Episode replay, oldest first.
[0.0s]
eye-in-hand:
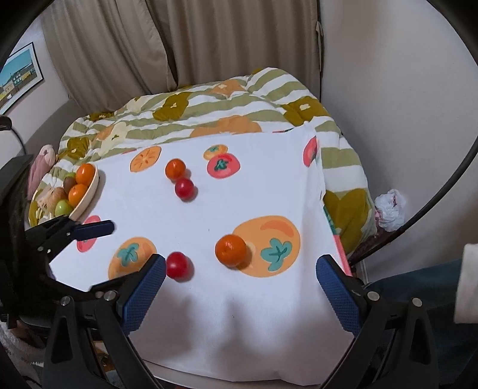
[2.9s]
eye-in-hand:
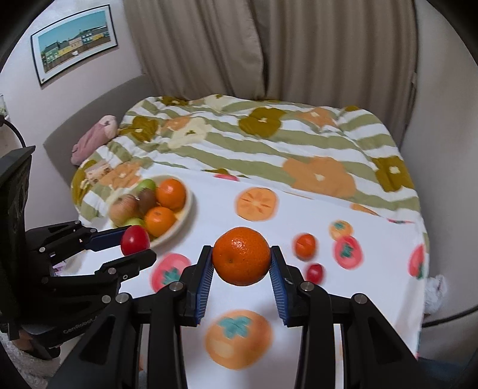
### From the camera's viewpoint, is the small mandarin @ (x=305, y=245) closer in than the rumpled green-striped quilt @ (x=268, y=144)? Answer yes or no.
yes

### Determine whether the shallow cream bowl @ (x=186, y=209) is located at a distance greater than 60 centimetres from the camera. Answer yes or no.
no

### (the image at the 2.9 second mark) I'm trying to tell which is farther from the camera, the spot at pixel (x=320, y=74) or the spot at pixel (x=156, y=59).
spot at pixel (x=156, y=59)

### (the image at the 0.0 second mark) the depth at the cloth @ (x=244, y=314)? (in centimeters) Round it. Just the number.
18

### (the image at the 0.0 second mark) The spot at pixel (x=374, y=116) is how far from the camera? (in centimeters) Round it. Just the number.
57

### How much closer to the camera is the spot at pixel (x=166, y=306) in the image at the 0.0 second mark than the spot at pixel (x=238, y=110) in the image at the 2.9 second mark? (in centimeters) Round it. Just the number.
84

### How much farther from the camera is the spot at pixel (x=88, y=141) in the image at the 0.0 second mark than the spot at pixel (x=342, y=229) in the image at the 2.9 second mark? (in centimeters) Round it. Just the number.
59

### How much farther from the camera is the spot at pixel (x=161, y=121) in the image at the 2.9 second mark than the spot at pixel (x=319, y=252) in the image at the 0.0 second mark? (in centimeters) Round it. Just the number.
91

